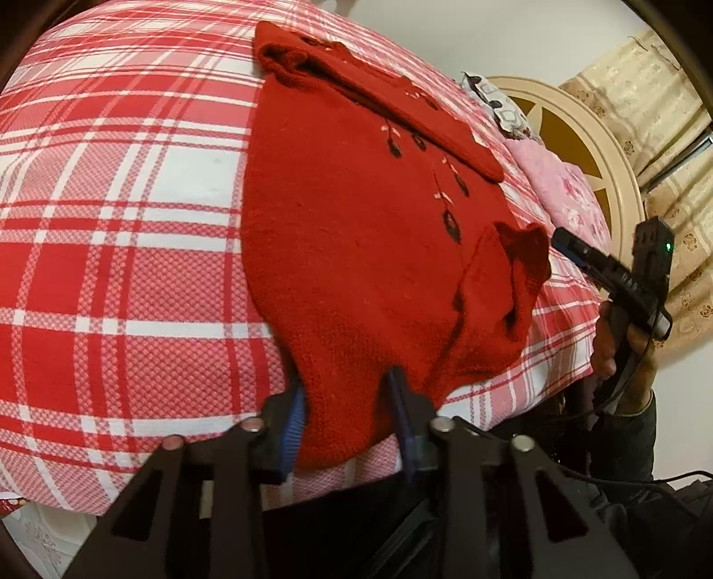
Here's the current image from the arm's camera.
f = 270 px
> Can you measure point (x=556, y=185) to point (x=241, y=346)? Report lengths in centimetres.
103.5
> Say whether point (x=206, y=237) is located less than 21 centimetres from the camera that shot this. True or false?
True.
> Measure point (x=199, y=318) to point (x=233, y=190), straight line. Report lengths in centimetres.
7.0
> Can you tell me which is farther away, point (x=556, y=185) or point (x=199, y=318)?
point (x=556, y=185)
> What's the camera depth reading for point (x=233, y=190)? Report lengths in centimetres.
12.5
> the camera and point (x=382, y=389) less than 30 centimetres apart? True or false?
True.
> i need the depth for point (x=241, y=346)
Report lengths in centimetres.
10.5
